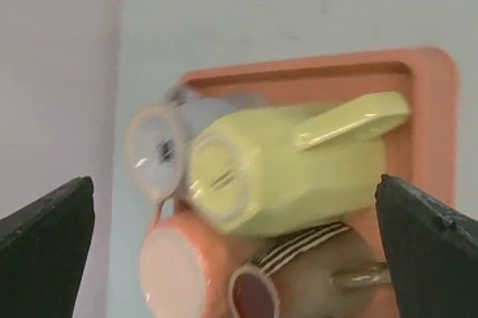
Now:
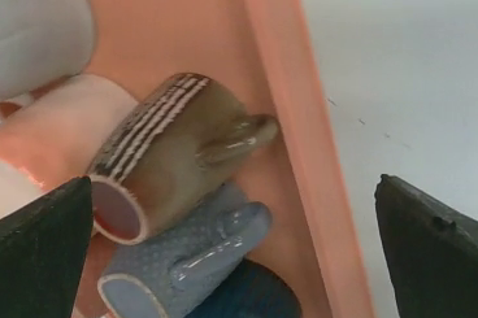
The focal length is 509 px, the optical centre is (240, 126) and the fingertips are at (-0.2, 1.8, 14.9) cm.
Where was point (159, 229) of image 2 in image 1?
out of view
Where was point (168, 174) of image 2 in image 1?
[303, 282]
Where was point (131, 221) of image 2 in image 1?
[270, 316]
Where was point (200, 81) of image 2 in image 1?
[344, 227]
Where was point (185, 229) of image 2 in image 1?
out of view
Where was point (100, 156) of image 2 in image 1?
[257, 255]
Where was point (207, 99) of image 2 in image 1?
[346, 240]
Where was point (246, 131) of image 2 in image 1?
[373, 273]
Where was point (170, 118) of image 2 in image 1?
[315, 244]
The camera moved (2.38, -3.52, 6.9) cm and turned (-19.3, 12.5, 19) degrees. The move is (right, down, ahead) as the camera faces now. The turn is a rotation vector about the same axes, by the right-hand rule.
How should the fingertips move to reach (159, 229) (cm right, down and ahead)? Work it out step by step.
Same point in image 1: out of view, so can't triangulate
Estimated depth ≈ 24.4 cm
Right of the camera = (x - centre x) × depth / focal length = (159 - 240) × 24.4 / 509 = -3.9 cm
Down from the camera = (y - centre y) × depth / focal length = (229 - 126) × 24.4 / 509 = 4.9 cm
From the fingertips = (right, down, depth) - fingertips = (-3.9, 4.9, 24.4) - (-0.2, 1.8, 14.9) = (-3.7, 3.1, 9.5) cm
Is that point where the fingertips would close? no
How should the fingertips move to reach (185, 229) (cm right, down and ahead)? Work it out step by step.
Same point in image 1: out of view, so can't triangulate
Estimated depth ≈ 28.2 cm
Right of the camera = (x - centre x) × depth / focal length = (185 - 240) × 28.2 / 509 = -3.0 cm
Down from the camera = (y - centre y) × depth / focal length = (229 - 126) × 28.2 / 509 = 5.7 cm
From the fingertips = (right, down, depth) - fingertips = (-3.0, 5.7, 28.2) - (-0.2, 1.8, 14.9) = (-2.8, 3.9, 13.3) cm
Is that point where the fingertips would close? no
